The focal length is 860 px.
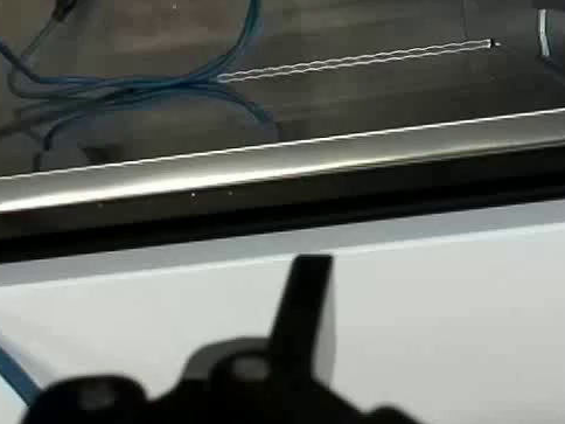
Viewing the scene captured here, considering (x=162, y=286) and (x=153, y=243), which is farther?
(x=153, y=243)

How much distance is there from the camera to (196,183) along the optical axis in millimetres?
449

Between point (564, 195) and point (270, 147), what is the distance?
153 millimetres

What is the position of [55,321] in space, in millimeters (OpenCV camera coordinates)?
(-104, 51, 417)

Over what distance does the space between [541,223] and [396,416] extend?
30.0 centimetres

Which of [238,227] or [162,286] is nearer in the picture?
[162,286]

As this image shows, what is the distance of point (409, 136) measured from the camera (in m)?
0.433

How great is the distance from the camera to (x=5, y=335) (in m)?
0.423

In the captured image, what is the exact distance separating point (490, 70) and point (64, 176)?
2.911 feet

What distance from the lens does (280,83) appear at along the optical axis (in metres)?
1.290

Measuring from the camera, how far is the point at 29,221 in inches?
18.38

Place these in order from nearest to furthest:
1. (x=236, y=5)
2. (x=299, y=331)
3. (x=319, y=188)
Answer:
(x=299, y=331), (x=319, y=188), (x=236, y=5)

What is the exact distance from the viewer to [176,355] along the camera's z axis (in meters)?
0.412

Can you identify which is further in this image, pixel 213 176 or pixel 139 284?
pixel 213 176

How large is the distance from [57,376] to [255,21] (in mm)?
932

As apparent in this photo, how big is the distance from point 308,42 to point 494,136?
885 mm

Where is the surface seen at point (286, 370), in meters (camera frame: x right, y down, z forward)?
(0.001, 0.022, 0.117)

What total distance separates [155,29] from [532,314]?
102.9 centimetres

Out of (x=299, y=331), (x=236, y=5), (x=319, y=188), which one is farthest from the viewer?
(x=236, y=5)

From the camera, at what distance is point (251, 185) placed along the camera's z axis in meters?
0.448

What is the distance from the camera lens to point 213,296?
40.3cm

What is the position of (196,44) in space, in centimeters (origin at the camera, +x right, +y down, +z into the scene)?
(-12.5, -25.0, 131.0)

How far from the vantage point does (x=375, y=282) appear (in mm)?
391
